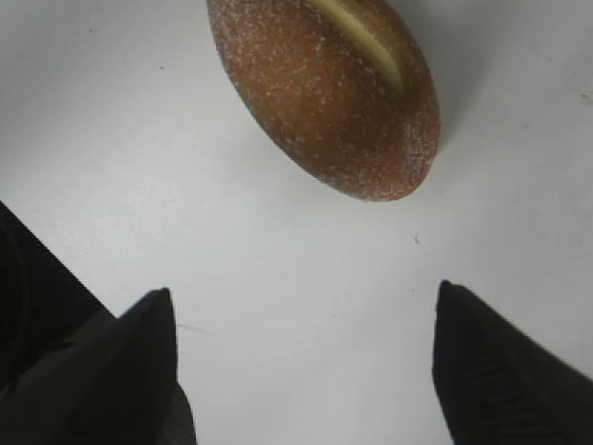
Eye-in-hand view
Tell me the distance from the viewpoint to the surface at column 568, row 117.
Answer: 9.6 inches
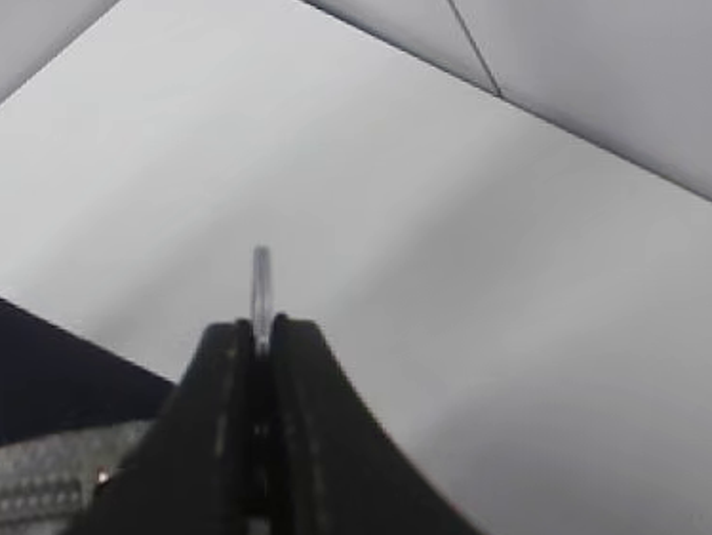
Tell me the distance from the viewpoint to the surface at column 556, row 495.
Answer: 11.4 inches
